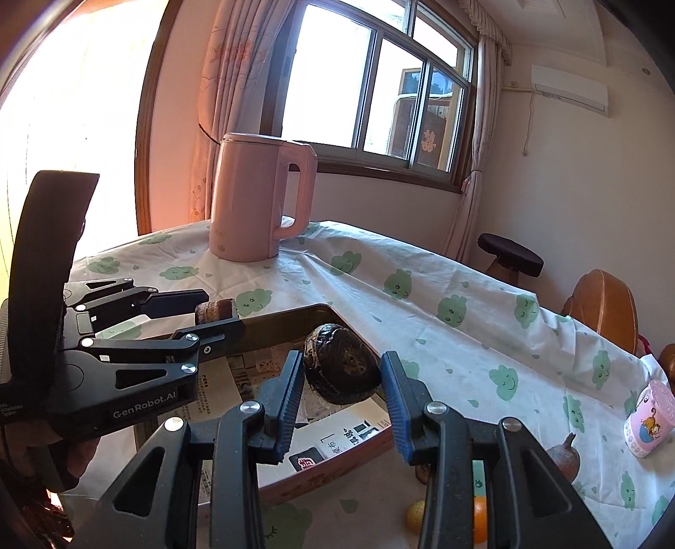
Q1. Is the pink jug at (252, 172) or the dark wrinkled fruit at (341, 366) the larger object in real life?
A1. the pink jug

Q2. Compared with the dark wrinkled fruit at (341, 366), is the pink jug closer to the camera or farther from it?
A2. farther

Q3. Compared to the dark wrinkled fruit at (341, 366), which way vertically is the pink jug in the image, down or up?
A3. up

